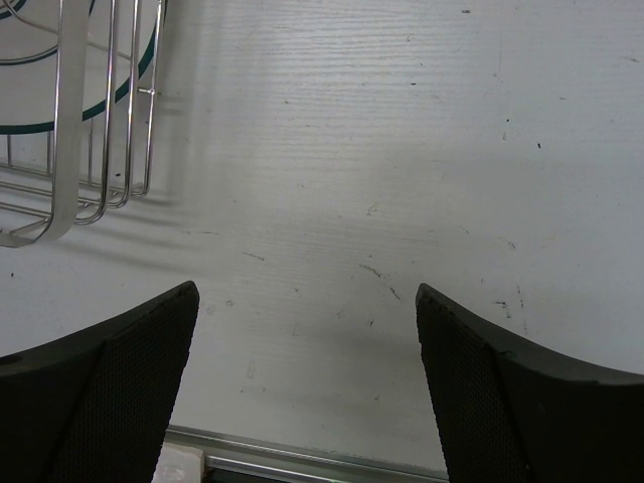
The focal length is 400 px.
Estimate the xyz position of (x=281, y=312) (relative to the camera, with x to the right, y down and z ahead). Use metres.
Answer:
(-0.029, 0.045, 0.275)

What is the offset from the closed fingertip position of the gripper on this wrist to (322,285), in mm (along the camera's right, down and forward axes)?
(6, 9, 117)

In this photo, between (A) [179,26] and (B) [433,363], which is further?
(A) [179,26]

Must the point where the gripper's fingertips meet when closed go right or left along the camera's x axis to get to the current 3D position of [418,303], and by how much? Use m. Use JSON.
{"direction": "right", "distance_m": 0.042}

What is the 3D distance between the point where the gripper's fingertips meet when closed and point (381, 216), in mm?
116

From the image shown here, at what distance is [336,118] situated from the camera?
9.58 inches

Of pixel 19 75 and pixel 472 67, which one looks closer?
pixel 472 67

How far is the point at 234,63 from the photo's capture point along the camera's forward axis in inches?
9.72

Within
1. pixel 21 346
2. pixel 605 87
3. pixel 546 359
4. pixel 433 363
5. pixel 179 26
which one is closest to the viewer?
pixel 546 359

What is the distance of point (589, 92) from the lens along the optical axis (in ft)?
0.714

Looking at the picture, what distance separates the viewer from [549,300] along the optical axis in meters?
0.244

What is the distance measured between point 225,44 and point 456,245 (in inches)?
7.54

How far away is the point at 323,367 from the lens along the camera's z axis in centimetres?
27.9

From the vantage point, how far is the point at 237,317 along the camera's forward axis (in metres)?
0.282

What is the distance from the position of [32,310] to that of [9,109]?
0.152 m

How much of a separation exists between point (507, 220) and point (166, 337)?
0.204 meters

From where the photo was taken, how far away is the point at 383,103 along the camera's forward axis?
237 millimetres

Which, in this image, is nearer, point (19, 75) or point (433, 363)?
point (433, 363)

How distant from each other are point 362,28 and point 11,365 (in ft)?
0.766

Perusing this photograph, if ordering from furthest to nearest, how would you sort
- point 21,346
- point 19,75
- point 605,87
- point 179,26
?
point 21,346, point 19,75, point 179,26, point 605,87

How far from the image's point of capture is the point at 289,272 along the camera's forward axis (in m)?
0.269

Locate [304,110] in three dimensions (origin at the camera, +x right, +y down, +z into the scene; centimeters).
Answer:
(-1.1, -8.6, 24.6)

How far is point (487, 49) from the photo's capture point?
0.222 meters

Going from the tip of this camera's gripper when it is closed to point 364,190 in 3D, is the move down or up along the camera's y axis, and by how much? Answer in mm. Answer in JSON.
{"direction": "up", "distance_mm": 52}

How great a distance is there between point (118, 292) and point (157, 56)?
0.554ft

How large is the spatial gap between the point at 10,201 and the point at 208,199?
0.526 ft

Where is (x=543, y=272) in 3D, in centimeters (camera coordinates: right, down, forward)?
(13.7, 1.5, 24.1)
